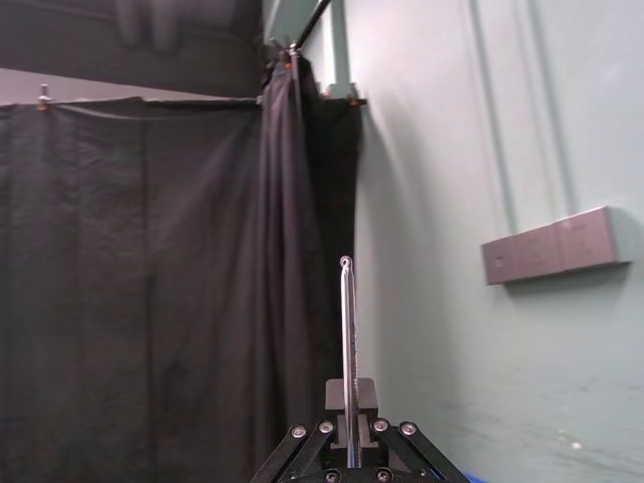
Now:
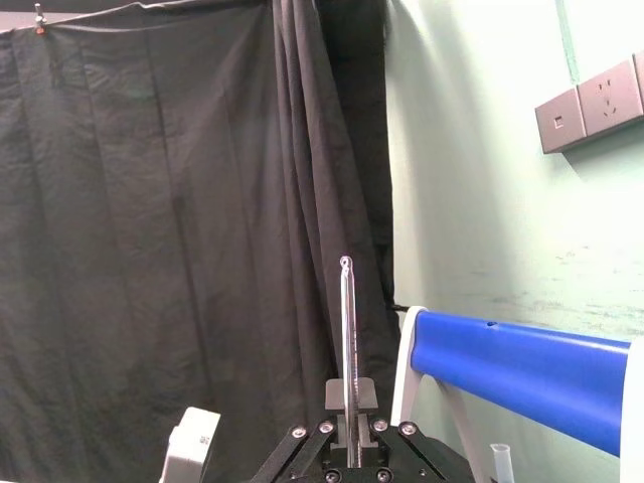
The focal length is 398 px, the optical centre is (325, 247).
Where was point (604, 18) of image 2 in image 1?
[533, 187]
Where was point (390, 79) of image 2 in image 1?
[360, 188]
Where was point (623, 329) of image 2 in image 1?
[551, 451]
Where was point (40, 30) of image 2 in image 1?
[42, 107]
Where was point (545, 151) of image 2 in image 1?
[489, 282]
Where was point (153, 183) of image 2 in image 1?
[127, 260]
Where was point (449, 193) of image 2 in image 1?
[407, 299]
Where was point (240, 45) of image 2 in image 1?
[229, 143]
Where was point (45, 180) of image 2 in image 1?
[17, 247]
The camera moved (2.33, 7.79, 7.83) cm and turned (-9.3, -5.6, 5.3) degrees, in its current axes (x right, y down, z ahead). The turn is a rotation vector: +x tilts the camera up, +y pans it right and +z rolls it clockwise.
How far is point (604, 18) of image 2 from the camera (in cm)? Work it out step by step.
In image 1: (533, 187)
Lens distortion: small
With the camera's turn undone = (533, 187) rotated by (9.3, 5.6, -5.3) degrees = (586, 90)
Disparity in y = 90 - 18 = 72 px
Pixels from centre = 90 - 247 = -157 px
Depth = (focal length × move down - pixels from centre × move ahead) / disparity = (398 × 7.79 - (-157) × 7.83) / 72 = (3100.42 - (-1229.31)) / 72 = 4329.73 / 72 = 60.1 cm
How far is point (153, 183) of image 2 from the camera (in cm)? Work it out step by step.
In image 1: (127, 260)
Lens distortion: small
With the camera's turn undone = (127, 260) rotated by (9.3, 5.6, -5.3) degrees = (172, 212)
Disparity in y = 212 - 183 = 29 px
Pixels from centre = 212 - 247 = -35 px
Depth = (focal length × move down - pixels from centre × move ahead) / disparity = (398 × 7.79 - (-35) × 7.83) / 29 = (3100.42 - (-274.05)) / 29 = 3374.47 / 29 = 116.4 cm
